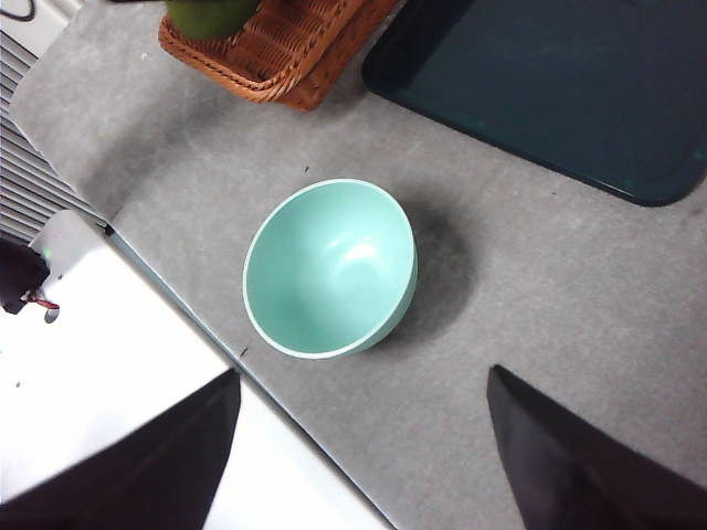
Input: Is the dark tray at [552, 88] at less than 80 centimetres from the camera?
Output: yes
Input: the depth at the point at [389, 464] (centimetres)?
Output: Roughly 31.0 centimetres.
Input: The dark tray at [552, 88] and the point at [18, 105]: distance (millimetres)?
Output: Somewhere around 659 millimetres.
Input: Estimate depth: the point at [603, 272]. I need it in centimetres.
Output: The camera is 30.0 centimetres from the point at [603, 272].
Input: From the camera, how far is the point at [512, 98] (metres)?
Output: It's 0.361 metres away.
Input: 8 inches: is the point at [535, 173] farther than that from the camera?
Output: yes
